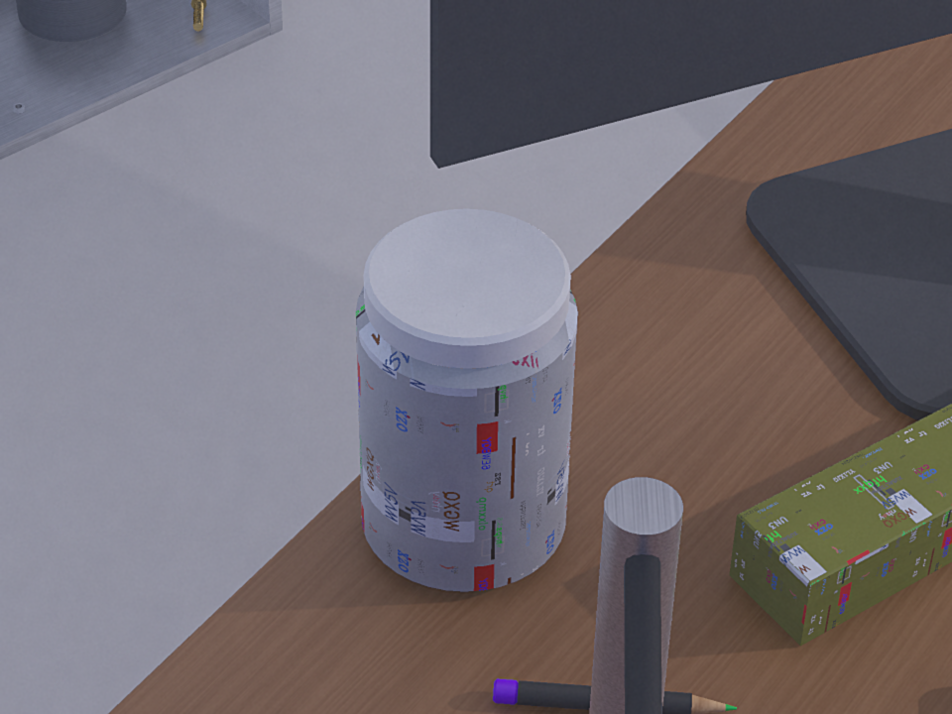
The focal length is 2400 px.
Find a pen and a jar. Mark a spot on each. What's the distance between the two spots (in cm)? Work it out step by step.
Pen: pixel (582, 694), depth: about 89.4 cm
Jar: pixel (465, 398), depth: about 86.3 cm
Difference across the image: about 11.9 cm
Depth difference = 89.4 - 86.3 = 3.1 cm
Straight-line distance = sqrt(difference across the image^2 + depth difference^2) = sqrt(11.9^2 + 3.1^2) = 12.3 cm
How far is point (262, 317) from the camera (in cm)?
207.4
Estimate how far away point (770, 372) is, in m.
1.04
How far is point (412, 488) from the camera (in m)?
0.90
